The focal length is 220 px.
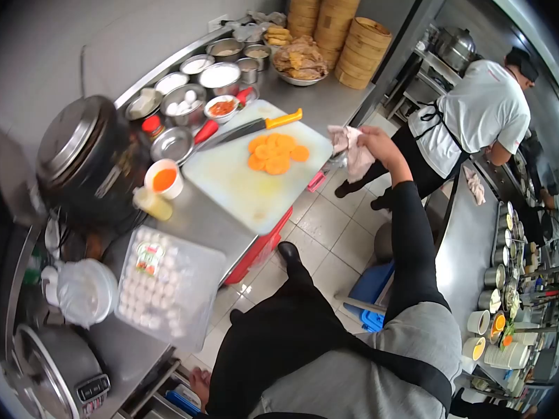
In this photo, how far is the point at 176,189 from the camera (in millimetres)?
583

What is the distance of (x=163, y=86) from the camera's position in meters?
0.63

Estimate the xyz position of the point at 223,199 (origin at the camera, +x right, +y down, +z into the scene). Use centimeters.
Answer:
(-16.0, -3.0, 60.6)

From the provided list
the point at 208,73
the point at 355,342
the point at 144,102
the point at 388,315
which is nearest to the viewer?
the point at 355,342

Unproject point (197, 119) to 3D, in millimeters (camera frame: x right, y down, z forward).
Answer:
(-283, -317, 672)

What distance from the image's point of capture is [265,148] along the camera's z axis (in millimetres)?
648

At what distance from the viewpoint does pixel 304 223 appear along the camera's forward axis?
151.4 centimetres

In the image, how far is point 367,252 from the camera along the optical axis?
147.8 cm

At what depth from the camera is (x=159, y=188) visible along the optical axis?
1.881ft

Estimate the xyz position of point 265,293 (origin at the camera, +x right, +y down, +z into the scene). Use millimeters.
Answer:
(-92, 565, 1376)

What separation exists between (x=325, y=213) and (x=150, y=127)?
1.25 metres

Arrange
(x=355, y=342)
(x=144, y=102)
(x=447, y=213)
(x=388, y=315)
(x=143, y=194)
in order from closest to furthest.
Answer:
(x=355, y=342) < (x=388, y=315) < (x=143, y=194) < (x=144, y=102) < (x=447, y=213)

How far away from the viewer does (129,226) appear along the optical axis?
0.56 meters

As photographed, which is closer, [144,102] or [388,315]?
[388,315]

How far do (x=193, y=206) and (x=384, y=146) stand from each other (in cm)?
53.2

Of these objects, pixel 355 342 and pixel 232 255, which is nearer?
pixel 355 342

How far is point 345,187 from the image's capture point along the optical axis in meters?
1.49

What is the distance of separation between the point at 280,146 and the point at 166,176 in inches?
14.60

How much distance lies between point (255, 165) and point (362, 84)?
64.8 centimetres

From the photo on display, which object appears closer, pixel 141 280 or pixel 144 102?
pixel 141 280

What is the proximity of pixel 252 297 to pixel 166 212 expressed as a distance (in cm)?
100.0

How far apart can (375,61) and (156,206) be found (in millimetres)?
937

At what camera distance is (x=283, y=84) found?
2.807 feet
